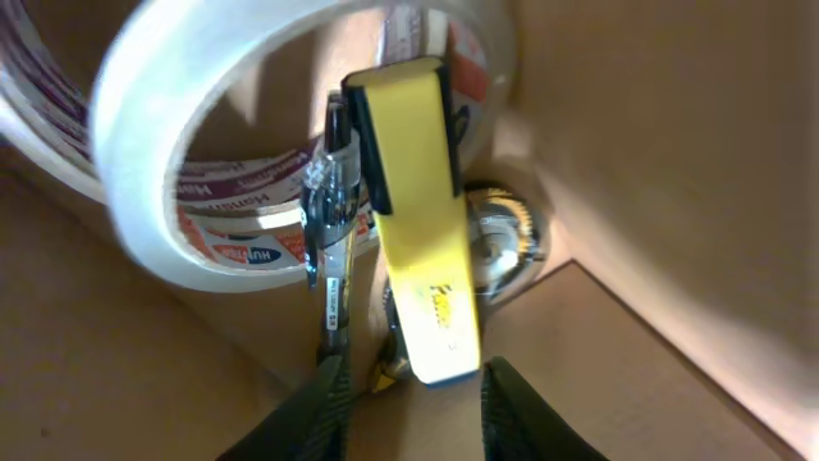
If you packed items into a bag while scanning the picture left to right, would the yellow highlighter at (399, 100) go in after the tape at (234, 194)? Yes.
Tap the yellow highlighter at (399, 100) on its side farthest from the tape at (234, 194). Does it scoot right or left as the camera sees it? Left.
